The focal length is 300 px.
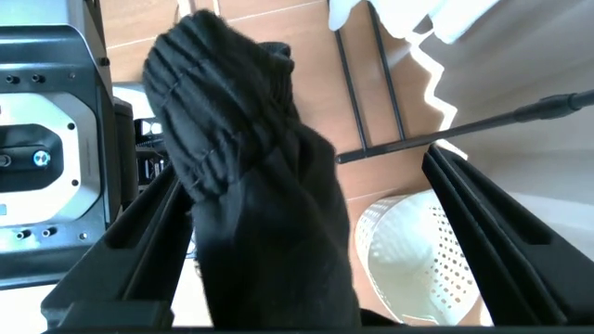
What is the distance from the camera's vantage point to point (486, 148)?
43.12 inches

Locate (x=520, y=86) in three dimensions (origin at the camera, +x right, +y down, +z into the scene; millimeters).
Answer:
(648, -240, 855)

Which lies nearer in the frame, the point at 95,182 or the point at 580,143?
the point at 95,182

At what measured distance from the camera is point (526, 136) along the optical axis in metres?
0.881

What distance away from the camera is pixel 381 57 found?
1.213 metres

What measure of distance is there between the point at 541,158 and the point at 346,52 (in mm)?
758

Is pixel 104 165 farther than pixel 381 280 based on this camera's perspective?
No

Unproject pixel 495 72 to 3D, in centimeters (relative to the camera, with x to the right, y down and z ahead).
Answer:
(63.7, -31.0, 94.8)

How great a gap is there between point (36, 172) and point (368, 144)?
1.063 m

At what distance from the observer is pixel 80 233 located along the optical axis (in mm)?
339

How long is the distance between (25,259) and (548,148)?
3.637ft

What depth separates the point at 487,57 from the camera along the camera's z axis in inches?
37.70

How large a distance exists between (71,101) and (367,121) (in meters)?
1.046

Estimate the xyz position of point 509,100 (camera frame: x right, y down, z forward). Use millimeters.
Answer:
(659, -214, 916)

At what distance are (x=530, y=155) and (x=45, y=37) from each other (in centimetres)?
112.6

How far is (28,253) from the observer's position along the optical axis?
0.324 meters

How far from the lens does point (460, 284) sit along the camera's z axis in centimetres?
94.0

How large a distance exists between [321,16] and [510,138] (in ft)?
2.730

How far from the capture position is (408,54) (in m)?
1.222

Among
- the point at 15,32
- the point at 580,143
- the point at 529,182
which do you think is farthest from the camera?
the point at 529,182

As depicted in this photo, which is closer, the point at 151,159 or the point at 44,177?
the point at 44,177

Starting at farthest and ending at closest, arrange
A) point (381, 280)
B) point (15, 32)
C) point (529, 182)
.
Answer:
point (381, 280) → point (529, 182) → point (15, 32)

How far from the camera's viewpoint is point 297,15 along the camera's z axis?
47.79 inches
